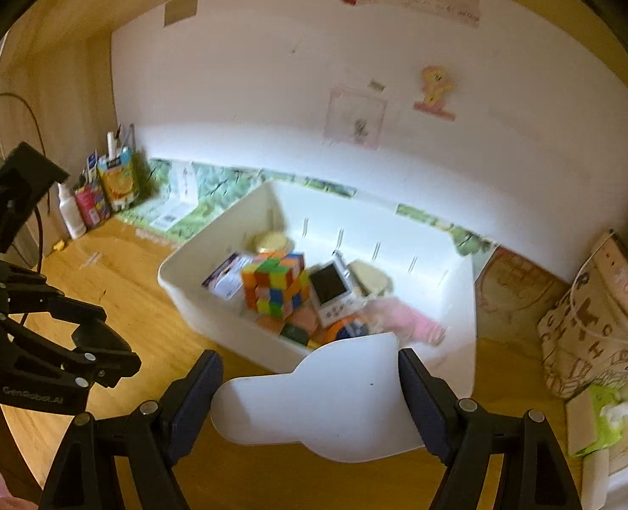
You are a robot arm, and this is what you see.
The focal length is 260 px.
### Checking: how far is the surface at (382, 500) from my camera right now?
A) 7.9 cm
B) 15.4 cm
B

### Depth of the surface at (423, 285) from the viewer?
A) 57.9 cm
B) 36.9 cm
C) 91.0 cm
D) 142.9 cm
B

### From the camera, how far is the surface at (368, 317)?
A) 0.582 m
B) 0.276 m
B

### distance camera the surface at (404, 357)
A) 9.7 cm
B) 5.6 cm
A

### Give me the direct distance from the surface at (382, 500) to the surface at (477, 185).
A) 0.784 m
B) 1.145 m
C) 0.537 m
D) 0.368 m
D

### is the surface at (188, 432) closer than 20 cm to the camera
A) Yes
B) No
A

